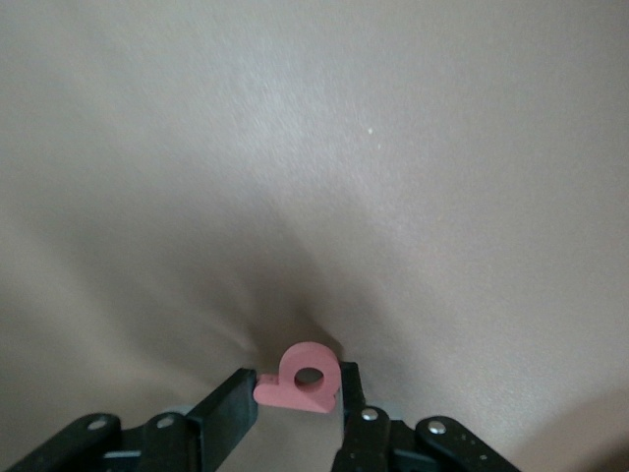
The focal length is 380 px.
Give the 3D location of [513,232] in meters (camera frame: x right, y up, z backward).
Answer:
(0.084, 0.003, -0.162)

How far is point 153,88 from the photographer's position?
0.145 m

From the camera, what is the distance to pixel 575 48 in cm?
15.5

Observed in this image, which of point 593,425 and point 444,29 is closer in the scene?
point 444,29

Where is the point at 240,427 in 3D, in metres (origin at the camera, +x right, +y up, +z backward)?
(-0.029, -0.069, -0.140)

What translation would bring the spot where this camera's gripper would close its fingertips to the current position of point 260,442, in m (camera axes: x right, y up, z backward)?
(-0.014, -0.026, -0.001)

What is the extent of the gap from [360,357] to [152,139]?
0.123 m

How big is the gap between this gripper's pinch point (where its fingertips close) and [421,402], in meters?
0.057

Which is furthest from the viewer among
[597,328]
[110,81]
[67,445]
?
[597,328]

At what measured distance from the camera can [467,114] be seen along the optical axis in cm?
15.5

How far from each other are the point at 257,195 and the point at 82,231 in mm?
70

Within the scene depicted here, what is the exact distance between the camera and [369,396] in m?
0.167

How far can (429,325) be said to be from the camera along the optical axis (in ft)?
0.540

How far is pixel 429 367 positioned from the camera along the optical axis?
6.56 inches

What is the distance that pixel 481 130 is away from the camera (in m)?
0.156

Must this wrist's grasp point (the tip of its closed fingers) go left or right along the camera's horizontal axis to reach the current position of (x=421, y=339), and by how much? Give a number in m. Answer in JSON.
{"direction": "right", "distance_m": 0.055}

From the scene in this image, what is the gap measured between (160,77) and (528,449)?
0.226 m

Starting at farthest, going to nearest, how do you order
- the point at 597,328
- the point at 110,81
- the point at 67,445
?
the point at 597,328, the point at 110,81, the point at 67,445

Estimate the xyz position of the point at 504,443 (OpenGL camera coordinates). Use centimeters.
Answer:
(8.6, -9.4, -17.4)

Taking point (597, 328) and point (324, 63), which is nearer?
point (324, 63)

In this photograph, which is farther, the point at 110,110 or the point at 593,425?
the point at 593,425

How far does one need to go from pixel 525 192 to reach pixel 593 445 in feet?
0.409

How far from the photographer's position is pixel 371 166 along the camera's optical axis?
0.508 feet

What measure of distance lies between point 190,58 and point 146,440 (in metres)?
0.131

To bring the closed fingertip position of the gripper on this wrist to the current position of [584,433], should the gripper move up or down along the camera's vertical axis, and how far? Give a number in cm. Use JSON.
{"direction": "down", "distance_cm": 2.8}

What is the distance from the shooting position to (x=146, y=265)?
0.152 meters
